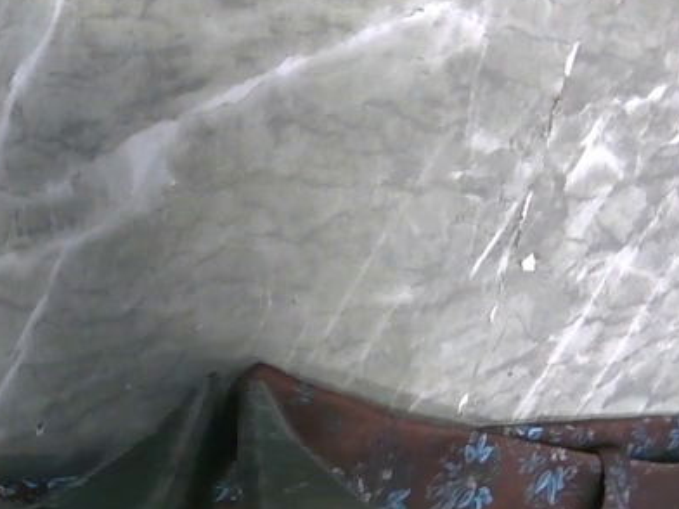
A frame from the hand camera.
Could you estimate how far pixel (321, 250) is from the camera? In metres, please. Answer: 0.163 m
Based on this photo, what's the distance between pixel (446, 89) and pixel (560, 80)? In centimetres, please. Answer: 4.0 cm
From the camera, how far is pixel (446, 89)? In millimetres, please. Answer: 173 mm
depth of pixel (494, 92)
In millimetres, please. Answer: 182 mm
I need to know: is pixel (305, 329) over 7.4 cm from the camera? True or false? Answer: true
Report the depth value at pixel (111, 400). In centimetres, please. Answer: 14.1 cm
